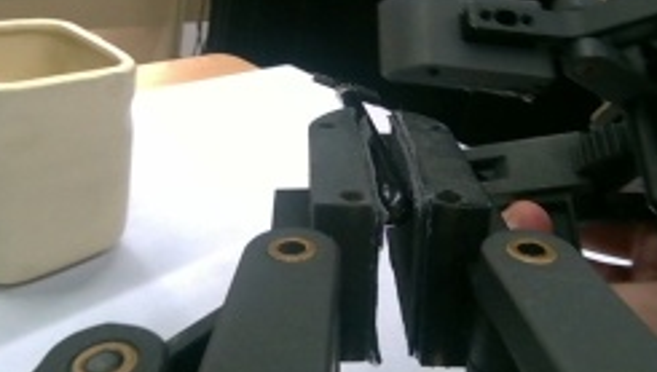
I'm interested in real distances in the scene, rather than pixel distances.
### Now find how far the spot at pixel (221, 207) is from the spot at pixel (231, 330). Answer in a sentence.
The real-world distance between the spot at pixel (231, 330) and the spot at pixel (221, 207) is approximately 12.8 in.

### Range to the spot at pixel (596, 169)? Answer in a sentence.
The spot at pixel (596, 169) has a depth from the camera of 7.5 in.

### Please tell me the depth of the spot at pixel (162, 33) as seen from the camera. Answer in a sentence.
The distance between the lens and the spot at pixel (162, 33) is 74.3 in.

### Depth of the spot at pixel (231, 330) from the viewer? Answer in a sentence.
The distance from the camera to the spot at pixel (231, 330) comes out to 2.4 in.

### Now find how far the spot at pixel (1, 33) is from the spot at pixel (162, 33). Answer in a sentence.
The vector from the spot at pixel (162, 33) to the spot at pixel (1, 33) has a length of 66.9 in.

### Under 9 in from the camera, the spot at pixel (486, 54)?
Yes

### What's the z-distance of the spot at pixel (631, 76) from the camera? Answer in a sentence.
Relative to the camera, the spot at pixel (631, 76) sits at a depth of 6.0 in.

